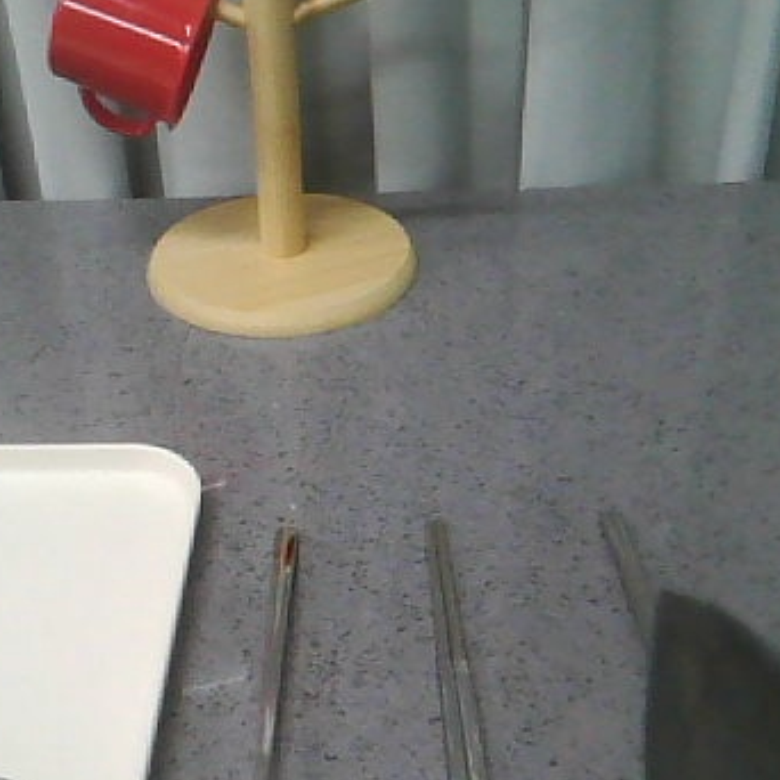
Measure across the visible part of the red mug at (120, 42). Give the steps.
Real span ≈ 7.0 cm
Endpoints: (53, 19), (197, 69)
Apparent span = √((197 − 53)² + (69 − 19)²) = 152 px
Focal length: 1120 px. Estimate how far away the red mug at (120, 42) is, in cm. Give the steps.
Distance from the camera = focal length × real span ÷ apparent span = 1120 × 7.0 ÷ 152 = 51.6 cm
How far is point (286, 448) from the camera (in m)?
0.495
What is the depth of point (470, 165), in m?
0.710
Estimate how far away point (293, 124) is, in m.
0.582
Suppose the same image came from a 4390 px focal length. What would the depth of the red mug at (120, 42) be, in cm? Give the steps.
Distance from the camera = focal length × real span ÷ apparent span = 4390 × 7.0 ÷ 152 = 202.2 cm
